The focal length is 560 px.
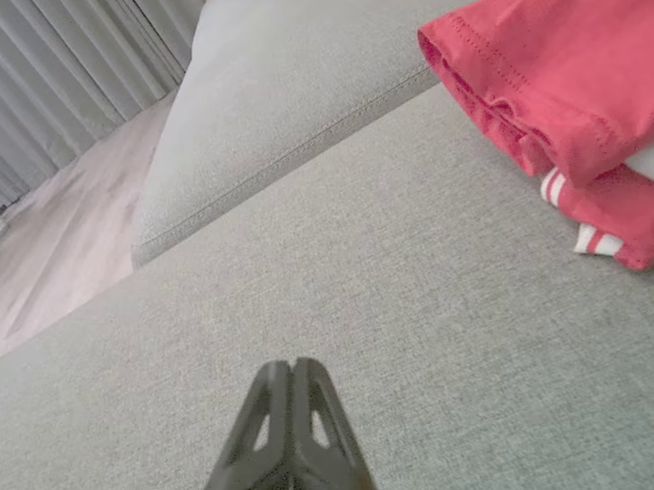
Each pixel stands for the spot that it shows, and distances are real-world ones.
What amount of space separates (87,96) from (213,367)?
377.7 cm

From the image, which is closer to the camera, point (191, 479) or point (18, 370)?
point (191, 479)

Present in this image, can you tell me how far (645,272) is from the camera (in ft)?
0.616

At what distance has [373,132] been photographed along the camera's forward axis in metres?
0.414

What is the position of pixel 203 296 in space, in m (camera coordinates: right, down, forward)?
(-0.073, 0.030, 0.323)

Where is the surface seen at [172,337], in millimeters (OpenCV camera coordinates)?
(-86, 51, 303)

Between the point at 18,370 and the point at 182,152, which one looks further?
the point at 182,152

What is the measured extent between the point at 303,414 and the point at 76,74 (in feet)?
12.903

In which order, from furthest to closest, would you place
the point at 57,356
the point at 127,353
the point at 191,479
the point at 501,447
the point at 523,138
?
the point at 57,356, the point at 127,353, the point at 523,138, the point at 191,479, the point at 501,447

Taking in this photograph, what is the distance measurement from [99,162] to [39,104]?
85.3cm

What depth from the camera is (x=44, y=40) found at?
342.7 centimetres

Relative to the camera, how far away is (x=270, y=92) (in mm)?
682

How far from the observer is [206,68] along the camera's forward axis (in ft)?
3.445

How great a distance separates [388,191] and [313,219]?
4.7cm

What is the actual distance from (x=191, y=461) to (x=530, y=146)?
0.185 m

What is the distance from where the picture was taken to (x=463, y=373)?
190 mm

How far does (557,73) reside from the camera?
0.787 feet

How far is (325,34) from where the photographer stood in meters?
0.726

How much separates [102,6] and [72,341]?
11.521 feet

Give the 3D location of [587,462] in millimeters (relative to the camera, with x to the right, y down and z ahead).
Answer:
(71, 59, 150)

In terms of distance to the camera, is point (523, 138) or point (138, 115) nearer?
point (523, 138)

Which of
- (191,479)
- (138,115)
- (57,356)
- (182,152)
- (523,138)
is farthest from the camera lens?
(138,115)

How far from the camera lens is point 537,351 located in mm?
183
